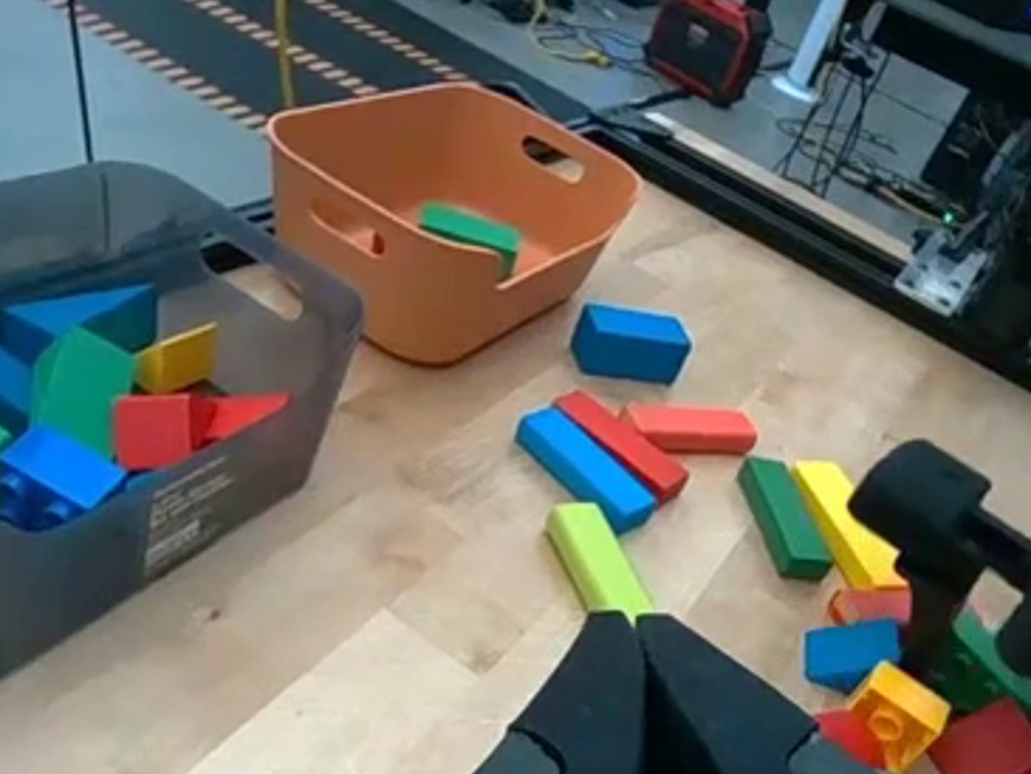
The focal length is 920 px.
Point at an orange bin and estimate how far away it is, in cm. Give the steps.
Location: (379, 153)
Opposite edges: (273, 124), (570, 294)
Apparent size = √((570 − 273)² + (294 − 124)²) = 342 px
True size ≈ 18.1 cm
Depth = focal length × true size / apparent size = 920 × 18.1 / 342 = 48.7 cm
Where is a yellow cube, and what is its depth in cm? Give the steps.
Location: (902, 710)
Opposite edges: (864, 684), (928, 748)
Apparent size = √((928 − 864)² + (748 − 684)²) = 91 px
True size ≈ 3.6 cm
Depth = focal length × true size / apparent size = 920 × 3.6 / 91 = 36.4 cm
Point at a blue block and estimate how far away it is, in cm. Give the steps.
Location: (600, 484)
Opposite edges: (528, 415), (641, 522)
Apparent size = √((641 − 528)² + (522 − 415)²) = 156 px
True size ≈ 7.8 cm
Depth = focal length × true size / apparent size = 920 × 7.8 / 156 = 46.0 cm
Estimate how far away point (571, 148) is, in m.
0.566
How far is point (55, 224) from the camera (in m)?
0.372
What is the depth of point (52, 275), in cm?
38.3
